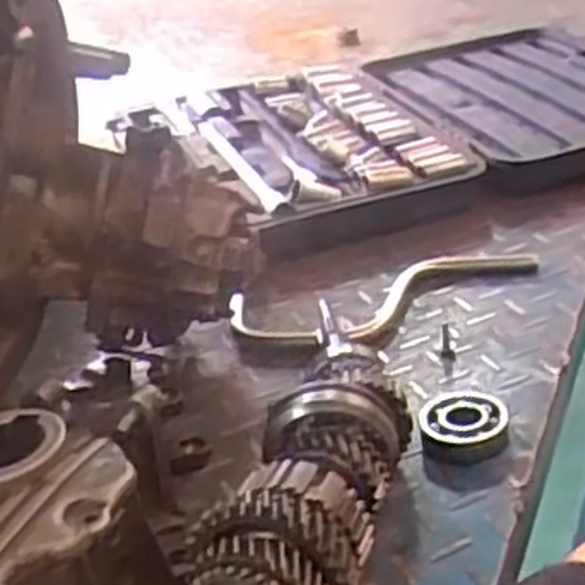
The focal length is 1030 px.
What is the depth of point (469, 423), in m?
0.595
